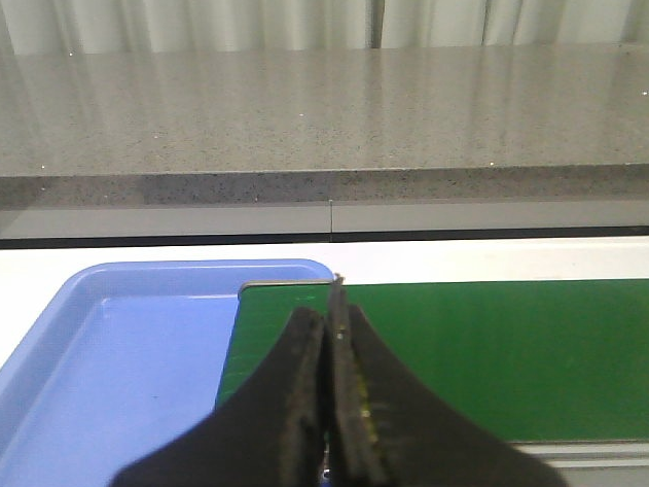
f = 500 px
[request] I'd like to know the distance between the spot at pixel (x=509, y=298) and the spot at pixel (x=544, y=374). Measure in cm.
[reply] about 7.9 cm
[request] Range to the spot at pixel (x=416, y=179)? Measure in cm.
[reply] about 56.5 cm
[request] does the spot at pixel (x=477, y=140) sit closer to the lens than the spot at pixel (x=255, y=439) does
Yes or no?
[reply] no
[request] is the spot at pixel (x=482, y=341) more distant from the lens than the spot at pixel (x=562, y=167)
Yes or no?
[reply] no
[request] Along the viewing direction, how far away is the spot at pixel (x=509, y=298)? Measure in cm.
[reply] about 40.4 cm
[request] How far is the spot at pixel (x=477, y=140) located from the spot at pixel (x=255, y=439)? Measure in cm.
[reply] about 61.2 cm
[request] Estimate the true distance between the spot at pixel (x=562, y=167) and the spot at pixel (x=482, y=341). Measure in cm.
[reply] about 28.5 cm
